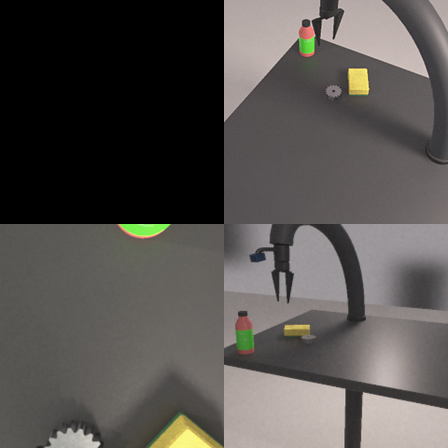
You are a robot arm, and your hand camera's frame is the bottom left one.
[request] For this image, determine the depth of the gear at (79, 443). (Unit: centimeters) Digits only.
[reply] 30.2
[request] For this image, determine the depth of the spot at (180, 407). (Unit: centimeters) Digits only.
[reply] 31.2
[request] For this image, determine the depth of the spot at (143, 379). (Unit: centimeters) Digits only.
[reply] 30.7
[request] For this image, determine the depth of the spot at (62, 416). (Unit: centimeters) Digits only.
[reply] 31.6
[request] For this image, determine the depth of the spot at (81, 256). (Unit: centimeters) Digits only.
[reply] 28.7
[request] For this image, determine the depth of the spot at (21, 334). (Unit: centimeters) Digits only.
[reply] 30.2
